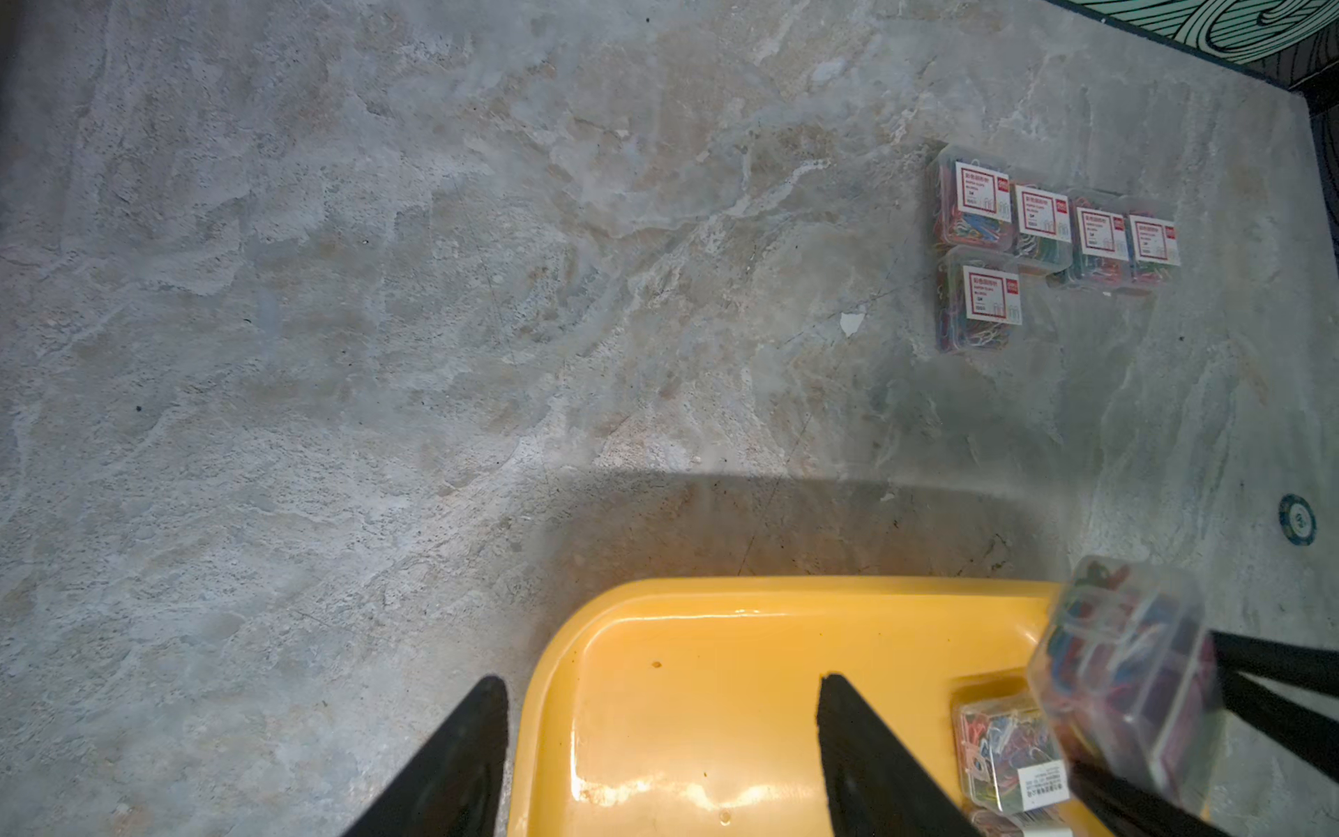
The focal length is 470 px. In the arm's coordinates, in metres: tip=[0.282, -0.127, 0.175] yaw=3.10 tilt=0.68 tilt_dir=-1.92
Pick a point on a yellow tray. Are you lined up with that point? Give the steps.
Yellow tray: at (671, 699)
Spot straight below the gripper: (605, 606)
Error right in the picture ≈ 0.043 m
Error up in the picture ≈ -0.057 m
Picture right, in the arm's axes = (cos(yaw), sin(yaw)) = (cos(3.10), sin(3.10)) = (-0.999, 0.042)
Picture up, in the arm's axes = (-sin(yaw), cos(yaw)) = (-0.042, -0.999)
Move = error right × picture right + error up × picture up = 0.043 × (-0.999, 0.042) + (-0.057) × (-0.042, -0.999) = (-0.041, 0.059) m
Target = tip + move = (0.282, -0.127) + (-0.041, 0.059) = (0.241, -0.068) m
Distance to move = √((-0.041)² + 0.059²) = 0.072 m
Lined up (within 0.02 m)? 0.072 ≥ 0.02, so no
